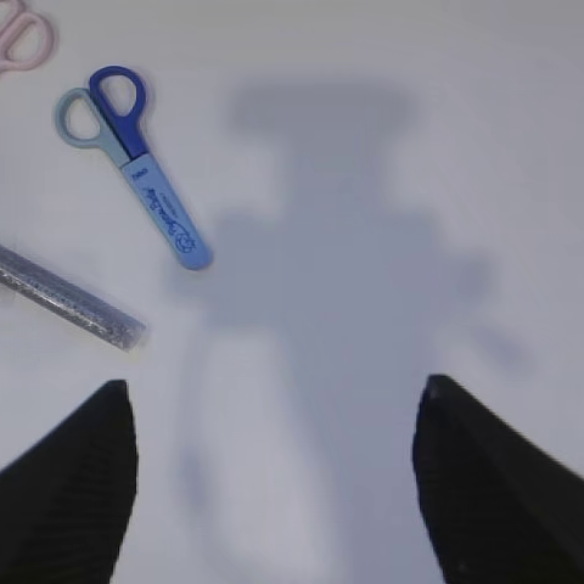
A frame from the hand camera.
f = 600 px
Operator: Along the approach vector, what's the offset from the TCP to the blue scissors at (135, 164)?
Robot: 217 mm
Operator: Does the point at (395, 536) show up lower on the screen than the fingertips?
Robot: yes
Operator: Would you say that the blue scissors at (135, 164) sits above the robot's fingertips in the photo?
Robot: yes
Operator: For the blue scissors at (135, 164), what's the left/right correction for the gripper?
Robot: left 69 mm
